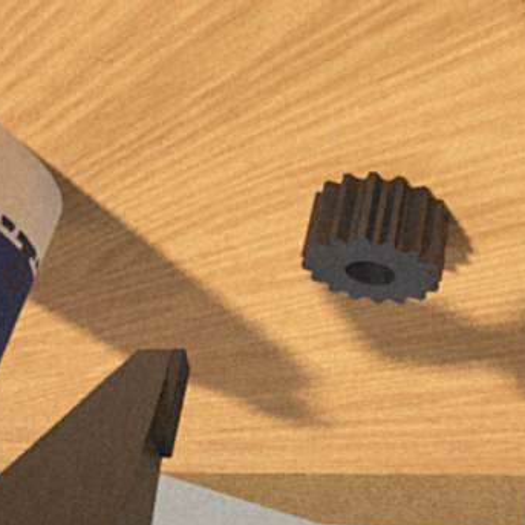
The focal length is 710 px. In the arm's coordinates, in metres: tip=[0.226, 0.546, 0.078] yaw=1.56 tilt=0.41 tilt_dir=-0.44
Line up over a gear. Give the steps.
Gear: at (377, 234)
Spot straight below the gripper: (425, 264)
Gap right in the picture ≈ -0.010 m
Gap up in the picture ≈ 0.005 m
Picture right, in the arm's axes = (cos(yaw), sin(yaw)) = (cos(1.56), sin(1.56)) = (0.011, 1.000)
Picture up, in the arm's axes = (-sin(yaw), cos(yaw)) = (-1.000, 0.011)
Move = gap right · picture right + gap up · picture up = -0.010 · (0.011, 1.000) + 0.005 · (-1.000, 0.011) = (-0.005, -0.010) m
Goal = tip + move = (0.226, 0.546) + (-0.005, -0.010) = (0.221, 0.536) m
Length of the move = √((-0.005)² + (-0.010)²) = 0.011 m
Lined up already (within 0.02 m)? 0.011 < 0.02, so yes
